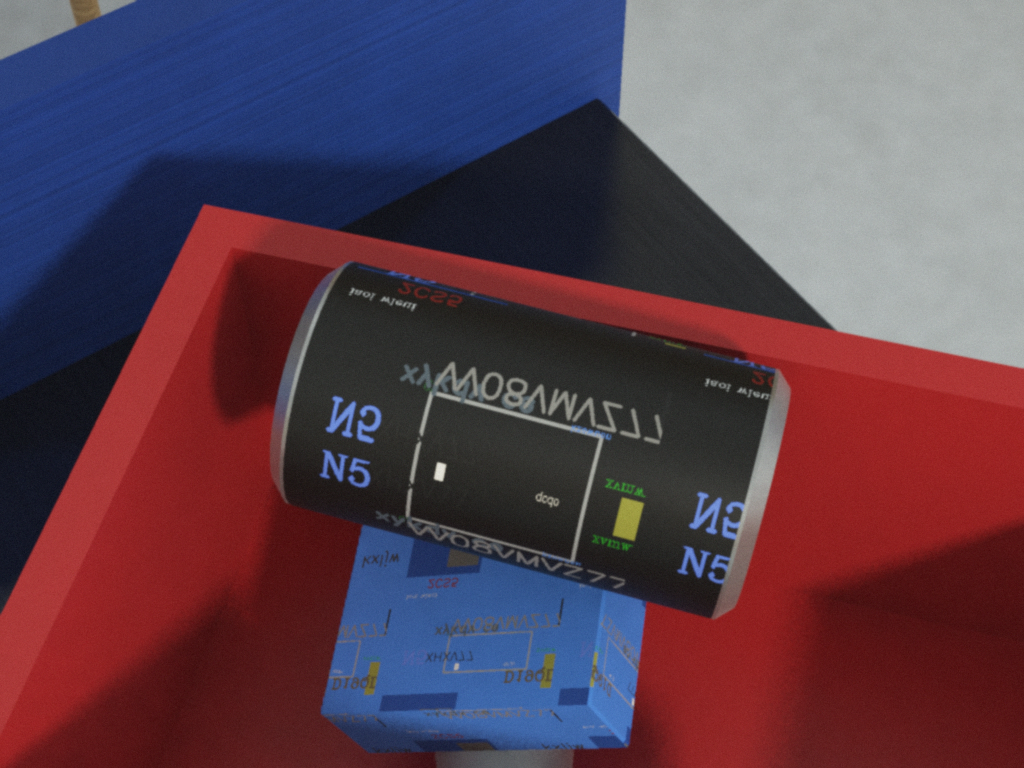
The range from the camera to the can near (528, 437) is 418 mm.
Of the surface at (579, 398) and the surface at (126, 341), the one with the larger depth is the surface at (126, 341).
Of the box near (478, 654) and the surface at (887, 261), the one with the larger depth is the surface at (887, 261).
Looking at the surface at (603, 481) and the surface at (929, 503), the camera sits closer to the surface at (603, 481).
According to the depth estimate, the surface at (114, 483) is 443 mm from the camera.
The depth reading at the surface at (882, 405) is 470 mm.
